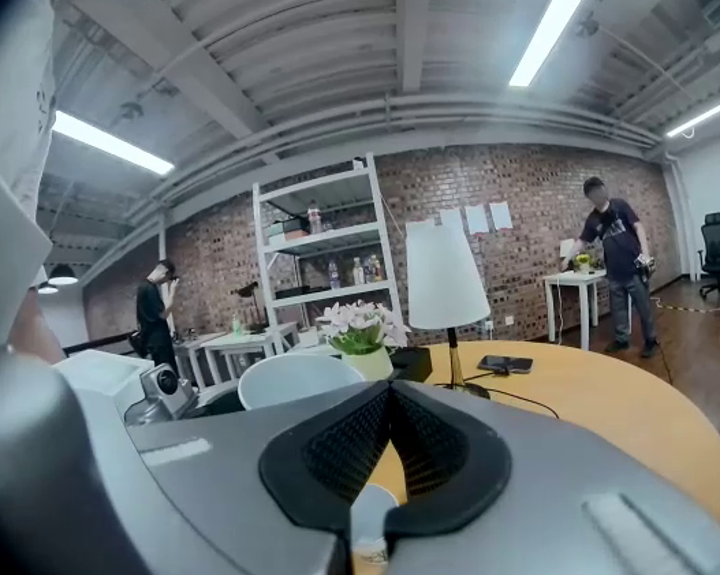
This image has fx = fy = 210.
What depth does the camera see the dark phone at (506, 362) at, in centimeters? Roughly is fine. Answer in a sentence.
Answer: The camera sees the dark phone at (506, 362) at a depth of 46 centimeters.
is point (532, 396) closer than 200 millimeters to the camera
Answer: no
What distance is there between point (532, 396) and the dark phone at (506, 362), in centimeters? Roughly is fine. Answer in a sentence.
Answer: Measured in 3D, the distance from point (532, 396) to the dark phone at (506, 362) is 16 centimeters.
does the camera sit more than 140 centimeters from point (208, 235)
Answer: yes
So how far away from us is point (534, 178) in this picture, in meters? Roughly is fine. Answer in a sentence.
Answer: The camera sees point (534, 178) at a depth of 1.62 meters.
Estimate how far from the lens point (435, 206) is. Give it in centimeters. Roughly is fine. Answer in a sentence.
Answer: The distance between the lens and point (435, 206) is 185 centimeters.
